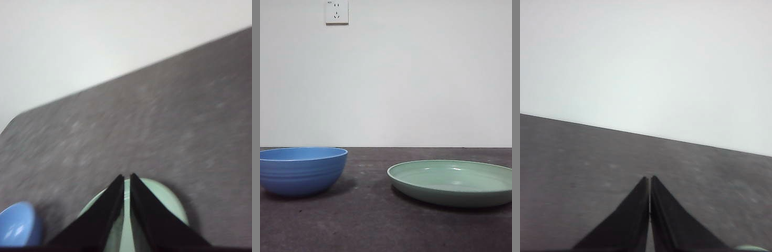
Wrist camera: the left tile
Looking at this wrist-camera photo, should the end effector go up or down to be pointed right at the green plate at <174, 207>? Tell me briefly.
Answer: Needs to go down.
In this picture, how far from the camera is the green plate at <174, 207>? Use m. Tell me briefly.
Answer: About 0.336 m.
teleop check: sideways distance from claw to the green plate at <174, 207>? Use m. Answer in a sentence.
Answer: It's 0.068 m right.
